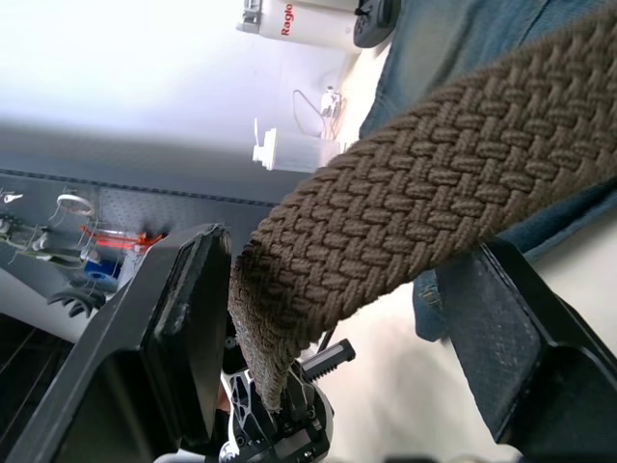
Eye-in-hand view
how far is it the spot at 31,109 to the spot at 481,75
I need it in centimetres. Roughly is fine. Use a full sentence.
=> The segment joining the spot at 31,109 and the spot at 481,75 has a length of 107 cm.
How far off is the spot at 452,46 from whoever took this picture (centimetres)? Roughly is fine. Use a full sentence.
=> From the lens, the spot at 452,46 is about 31 cm away.
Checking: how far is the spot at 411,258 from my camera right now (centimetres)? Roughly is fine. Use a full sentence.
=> The camera is separated from the spot at 411,258 by 7 cm.
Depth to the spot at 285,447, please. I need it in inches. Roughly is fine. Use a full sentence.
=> The spot at 285,447 lies at roughly 8 in from the camera.
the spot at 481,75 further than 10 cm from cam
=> no
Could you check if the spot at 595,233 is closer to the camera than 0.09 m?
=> no
